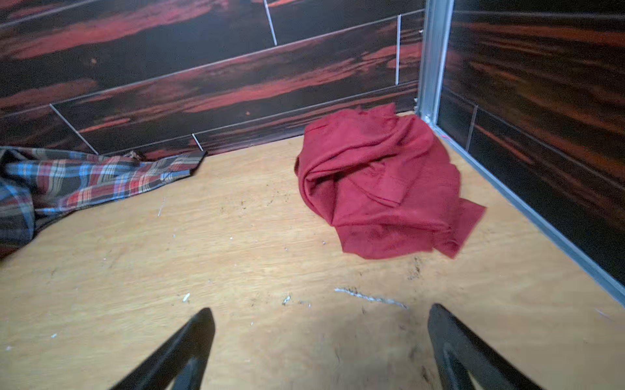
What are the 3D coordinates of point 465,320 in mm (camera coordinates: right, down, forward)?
(115, 92, 166)

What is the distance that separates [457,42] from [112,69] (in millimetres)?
606

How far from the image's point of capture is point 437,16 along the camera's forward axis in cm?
37.0

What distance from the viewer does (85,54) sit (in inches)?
15.06

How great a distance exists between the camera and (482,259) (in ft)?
0.652

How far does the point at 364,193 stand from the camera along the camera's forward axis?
240mm

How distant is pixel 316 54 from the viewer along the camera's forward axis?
1.339 feet

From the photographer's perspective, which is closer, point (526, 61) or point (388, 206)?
point (388, 206)

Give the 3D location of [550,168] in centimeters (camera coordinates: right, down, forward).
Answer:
(26.9, -2.4, 25.0)

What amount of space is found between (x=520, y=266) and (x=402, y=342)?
0.122 meters

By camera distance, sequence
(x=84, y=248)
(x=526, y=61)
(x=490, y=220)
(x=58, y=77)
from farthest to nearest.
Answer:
(x=58, y=77), (x=84, y=248), (x=526, y=61), (x=490, y=220)

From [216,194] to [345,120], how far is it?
0.784 feet

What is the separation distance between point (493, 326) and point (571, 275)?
3.25 inches

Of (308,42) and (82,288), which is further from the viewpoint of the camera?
(308,42)

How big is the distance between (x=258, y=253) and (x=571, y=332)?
0.263 metres

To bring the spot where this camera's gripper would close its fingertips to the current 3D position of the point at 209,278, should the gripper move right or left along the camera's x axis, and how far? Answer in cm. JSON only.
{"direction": "left", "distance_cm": 11.4}

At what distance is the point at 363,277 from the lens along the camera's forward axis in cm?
20.7

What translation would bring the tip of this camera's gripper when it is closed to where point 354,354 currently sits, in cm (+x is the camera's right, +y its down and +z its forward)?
(3.1, 6.4, 6.9)

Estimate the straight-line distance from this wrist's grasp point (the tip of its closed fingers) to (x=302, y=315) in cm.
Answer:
11.1

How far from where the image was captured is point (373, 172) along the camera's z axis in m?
0.235

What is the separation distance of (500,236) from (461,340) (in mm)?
185

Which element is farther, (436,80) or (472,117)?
(436,80)

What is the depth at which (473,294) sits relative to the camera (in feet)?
0.588

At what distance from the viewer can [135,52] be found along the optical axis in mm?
387

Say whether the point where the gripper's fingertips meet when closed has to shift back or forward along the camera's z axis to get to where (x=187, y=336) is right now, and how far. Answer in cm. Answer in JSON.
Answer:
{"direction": "back", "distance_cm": 2.2}

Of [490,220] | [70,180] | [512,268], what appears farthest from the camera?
[70,180]

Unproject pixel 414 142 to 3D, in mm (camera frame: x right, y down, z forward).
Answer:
(109, -51, 240)
